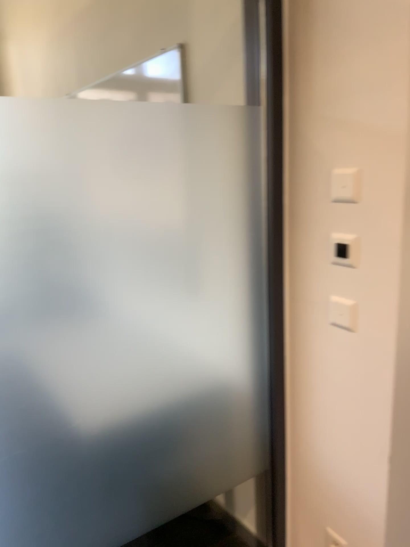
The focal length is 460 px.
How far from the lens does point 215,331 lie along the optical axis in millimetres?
1418

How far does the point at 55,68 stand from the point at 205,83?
1824 millimetres

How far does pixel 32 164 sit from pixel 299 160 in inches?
30.4

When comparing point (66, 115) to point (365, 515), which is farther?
point (365, 515)

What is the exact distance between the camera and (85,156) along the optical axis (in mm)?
1103

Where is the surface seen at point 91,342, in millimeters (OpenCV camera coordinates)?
(-291, 193, 1186)

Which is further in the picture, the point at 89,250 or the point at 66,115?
the point at 89,250

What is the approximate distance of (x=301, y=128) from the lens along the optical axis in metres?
1.37

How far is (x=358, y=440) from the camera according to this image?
1350 millimetres

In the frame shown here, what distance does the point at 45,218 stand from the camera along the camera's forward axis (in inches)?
42.2

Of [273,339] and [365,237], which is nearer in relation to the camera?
[365,237]

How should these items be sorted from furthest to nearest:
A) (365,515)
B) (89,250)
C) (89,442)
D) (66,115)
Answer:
(365,515)
(89,442)
(89,250)
(66,115)

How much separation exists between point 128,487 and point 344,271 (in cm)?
87

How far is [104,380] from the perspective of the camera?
122cm

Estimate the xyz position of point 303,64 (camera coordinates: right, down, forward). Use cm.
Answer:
(29, -59, 132)

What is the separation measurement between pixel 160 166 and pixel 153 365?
55cm

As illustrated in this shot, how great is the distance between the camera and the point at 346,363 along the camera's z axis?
135 centimetres

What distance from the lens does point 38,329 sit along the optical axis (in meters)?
1.11

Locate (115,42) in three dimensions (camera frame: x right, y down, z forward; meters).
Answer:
(-0.45, -1.14, 2.33)

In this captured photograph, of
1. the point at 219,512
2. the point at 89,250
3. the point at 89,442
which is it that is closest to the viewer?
the point at 89,250

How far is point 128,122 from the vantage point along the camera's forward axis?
3.76ft

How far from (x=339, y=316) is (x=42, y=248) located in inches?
33.3

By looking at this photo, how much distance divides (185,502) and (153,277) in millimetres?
764
